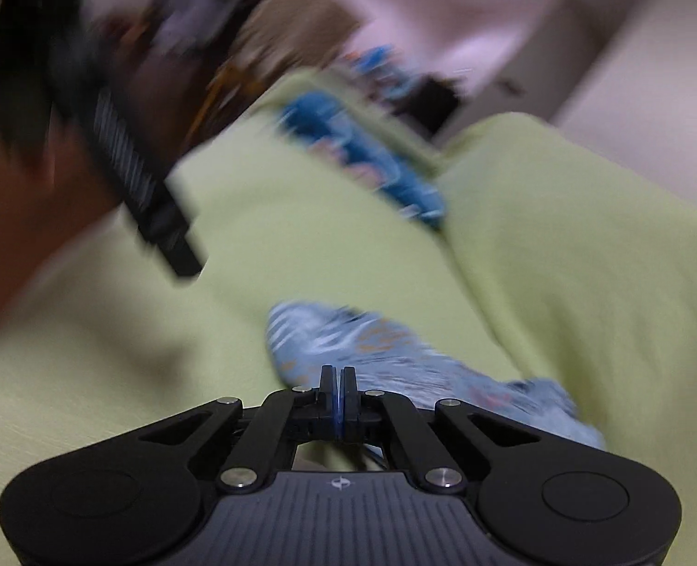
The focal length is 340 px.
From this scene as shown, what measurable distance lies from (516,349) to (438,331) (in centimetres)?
20.3

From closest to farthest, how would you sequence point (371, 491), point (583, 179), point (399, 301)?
point (371, 491)
point (399, 301)
point (583, 179)

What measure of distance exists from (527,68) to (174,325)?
2807 mm

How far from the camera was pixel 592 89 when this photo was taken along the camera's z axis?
1223mm

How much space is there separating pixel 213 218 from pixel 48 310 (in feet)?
0.67

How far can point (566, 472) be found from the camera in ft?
0.17

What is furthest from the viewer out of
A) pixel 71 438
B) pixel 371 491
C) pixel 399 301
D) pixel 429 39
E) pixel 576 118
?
pixel 429 39

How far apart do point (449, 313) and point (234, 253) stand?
1.161 feet

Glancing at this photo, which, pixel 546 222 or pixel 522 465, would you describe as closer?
pixel 522 465

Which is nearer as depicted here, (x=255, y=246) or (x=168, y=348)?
(x=168, y=348)

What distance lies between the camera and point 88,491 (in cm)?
4.0

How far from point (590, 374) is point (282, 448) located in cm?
52.2

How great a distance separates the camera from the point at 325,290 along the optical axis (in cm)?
35.7

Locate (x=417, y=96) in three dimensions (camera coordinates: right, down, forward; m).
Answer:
(0.524, -1.407, 2.305)

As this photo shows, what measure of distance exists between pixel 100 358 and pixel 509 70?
9.229 feet

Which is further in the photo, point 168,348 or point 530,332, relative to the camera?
point 530,332

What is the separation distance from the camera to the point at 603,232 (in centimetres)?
50.7

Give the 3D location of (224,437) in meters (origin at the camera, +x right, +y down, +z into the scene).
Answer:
(-0.030, 0.037, 0.074)

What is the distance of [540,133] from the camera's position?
2.680 ft

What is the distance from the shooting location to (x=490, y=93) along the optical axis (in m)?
2.13

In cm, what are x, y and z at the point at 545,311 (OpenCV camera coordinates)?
(35.0, 4.6, 54.3)

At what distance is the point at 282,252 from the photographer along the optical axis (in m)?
0.36

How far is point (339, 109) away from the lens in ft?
3.42
